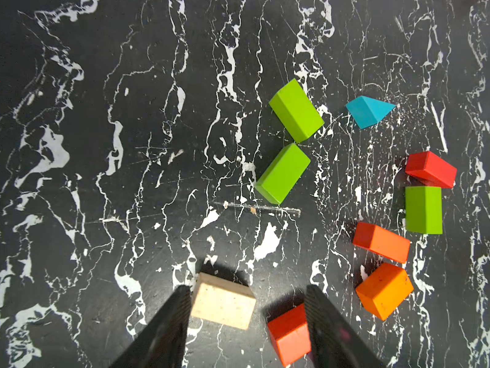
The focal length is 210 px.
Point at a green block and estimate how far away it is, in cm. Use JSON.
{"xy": [291, 104], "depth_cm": 22.9}
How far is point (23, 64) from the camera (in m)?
0.19
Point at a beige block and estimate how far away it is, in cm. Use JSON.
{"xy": [223, 300], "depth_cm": 19.7}
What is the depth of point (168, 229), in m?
0.21
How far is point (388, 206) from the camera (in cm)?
29.2
